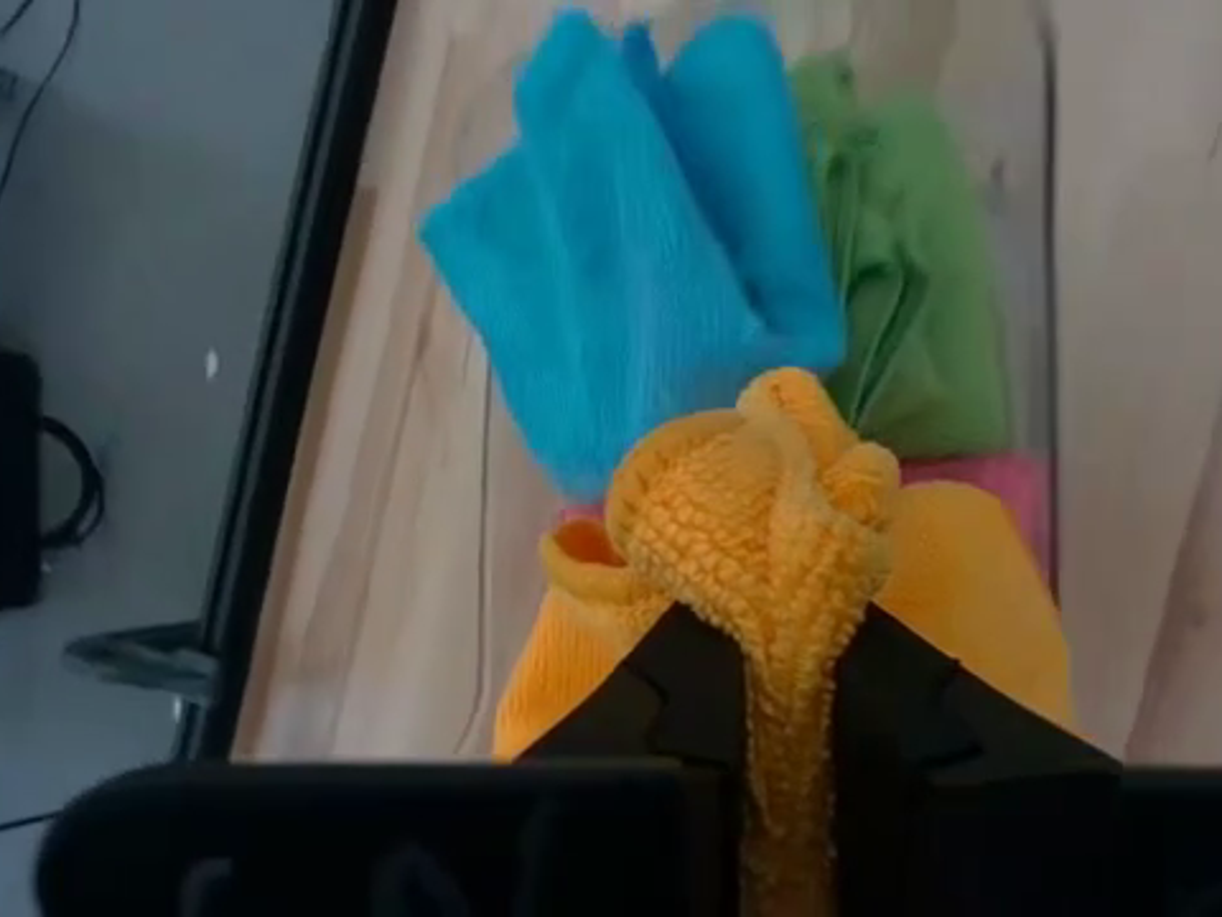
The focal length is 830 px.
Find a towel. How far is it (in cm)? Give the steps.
Pixel: (917, 383)
Edges: (885, 101), (927, 458)
Apparent size = √((927 − 885)² + (458 − 101)²) = 359 px
Physical size ≈ 9.1 cm
Depth = focal length × physical size / apparent size = 830 × 9.1 / 359 = 21.0 cm
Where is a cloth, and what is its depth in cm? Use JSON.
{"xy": [625, 245], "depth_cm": 18.8}
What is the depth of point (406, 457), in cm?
38.2
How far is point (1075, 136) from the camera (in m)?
0.28
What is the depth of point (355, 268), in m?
0.40
